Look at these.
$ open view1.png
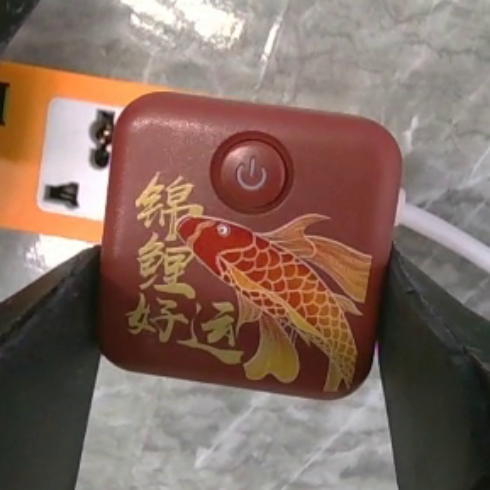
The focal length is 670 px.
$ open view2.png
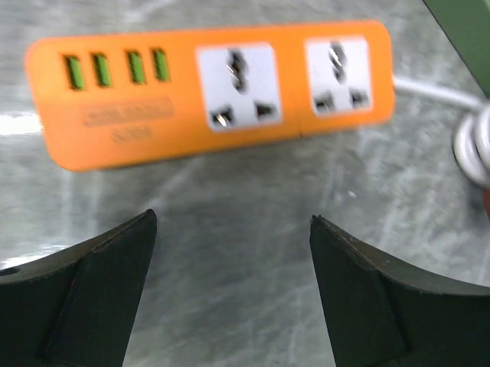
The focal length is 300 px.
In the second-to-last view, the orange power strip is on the left.
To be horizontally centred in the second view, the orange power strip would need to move right.
